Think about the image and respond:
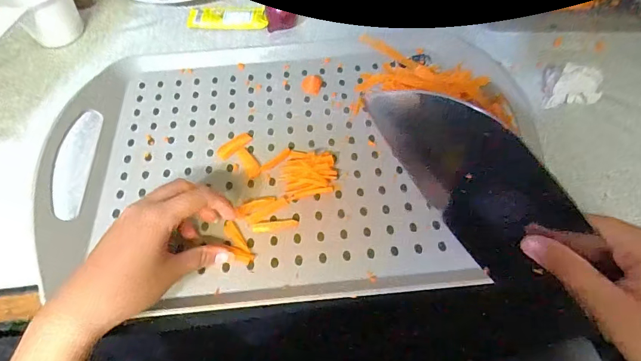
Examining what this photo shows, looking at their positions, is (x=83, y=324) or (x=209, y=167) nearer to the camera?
(x=83, y=324)

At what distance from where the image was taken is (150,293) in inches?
11.12

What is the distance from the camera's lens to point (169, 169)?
39.4 centimetres

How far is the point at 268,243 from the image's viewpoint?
352 mm

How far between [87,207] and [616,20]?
0.607m

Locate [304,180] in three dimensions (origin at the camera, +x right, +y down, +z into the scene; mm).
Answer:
(-15, 0, 377)

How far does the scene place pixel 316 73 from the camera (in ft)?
1.489

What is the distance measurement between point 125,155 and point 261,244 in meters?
0.176

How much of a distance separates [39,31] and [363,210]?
42.6cm

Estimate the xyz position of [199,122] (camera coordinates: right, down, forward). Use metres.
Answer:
(-0.132, -0.062, 0.425)

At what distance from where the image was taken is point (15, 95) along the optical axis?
0.451 meters

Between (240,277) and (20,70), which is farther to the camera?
(20,70)

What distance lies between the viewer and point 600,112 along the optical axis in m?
0.417

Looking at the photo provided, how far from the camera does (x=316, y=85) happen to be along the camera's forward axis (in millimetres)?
445

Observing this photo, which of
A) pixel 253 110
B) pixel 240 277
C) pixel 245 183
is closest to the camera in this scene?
pixel 240 277

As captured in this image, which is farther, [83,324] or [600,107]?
[600,107]

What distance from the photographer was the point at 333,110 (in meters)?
0.428

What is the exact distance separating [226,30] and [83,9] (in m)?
0.207

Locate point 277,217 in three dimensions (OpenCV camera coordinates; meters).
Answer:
(-0.040, 0.034, 0.364)

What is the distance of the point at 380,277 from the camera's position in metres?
0.330

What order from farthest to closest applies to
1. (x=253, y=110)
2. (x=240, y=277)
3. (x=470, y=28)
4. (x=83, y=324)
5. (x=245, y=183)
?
(x=470, y=28) > (x=253, y=110) > (x=245, y=183) > (x=240, y=277) > (x=83, y=324)

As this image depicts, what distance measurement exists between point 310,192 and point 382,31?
0.797 feet

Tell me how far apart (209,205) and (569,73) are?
379mm
